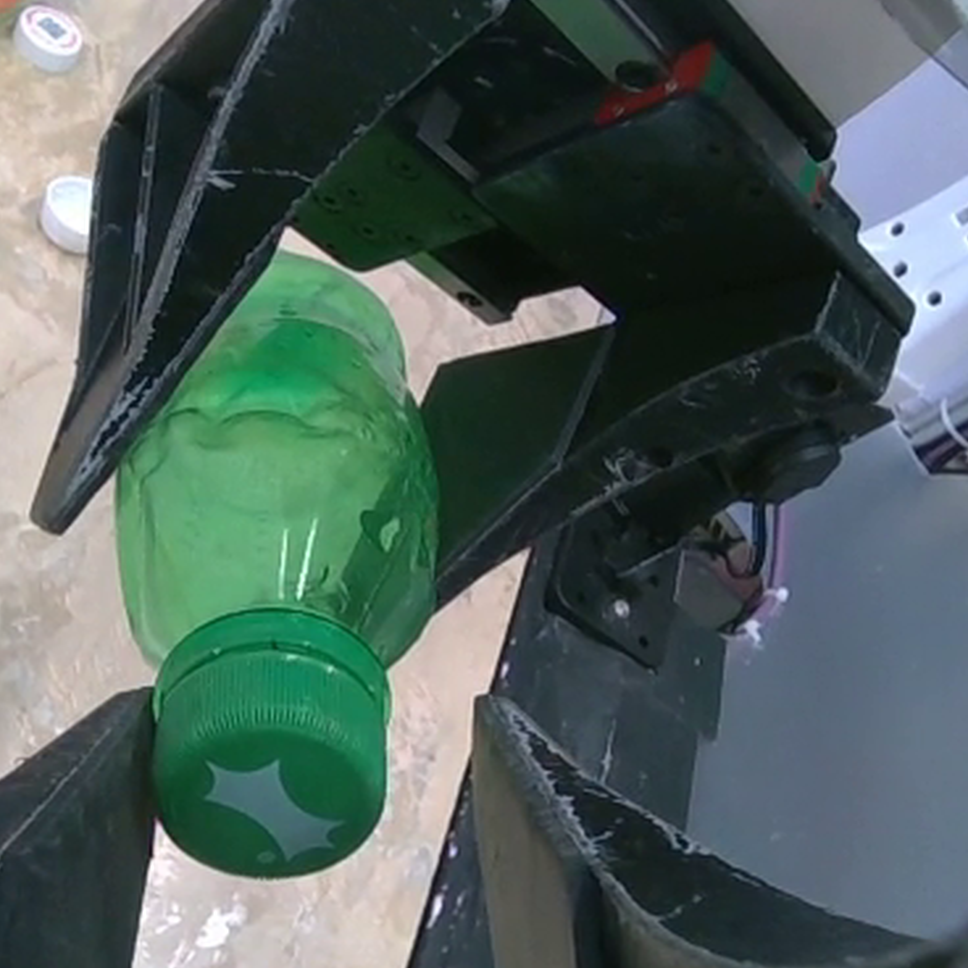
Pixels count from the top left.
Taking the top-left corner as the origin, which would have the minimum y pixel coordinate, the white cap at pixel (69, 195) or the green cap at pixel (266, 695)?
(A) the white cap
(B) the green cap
(A) the white cap
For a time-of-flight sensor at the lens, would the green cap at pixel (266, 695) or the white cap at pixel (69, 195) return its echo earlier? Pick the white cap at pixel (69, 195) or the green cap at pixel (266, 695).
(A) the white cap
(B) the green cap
(B) the green cap
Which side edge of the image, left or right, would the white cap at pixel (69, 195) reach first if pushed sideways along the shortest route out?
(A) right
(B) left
(B) left
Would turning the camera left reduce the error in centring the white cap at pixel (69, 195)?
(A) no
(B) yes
(B) yes
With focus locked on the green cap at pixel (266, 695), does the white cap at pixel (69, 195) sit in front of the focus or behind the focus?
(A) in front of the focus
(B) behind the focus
(B) behind the focus
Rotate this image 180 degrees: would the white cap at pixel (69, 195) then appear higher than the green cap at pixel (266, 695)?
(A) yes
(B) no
(B) no
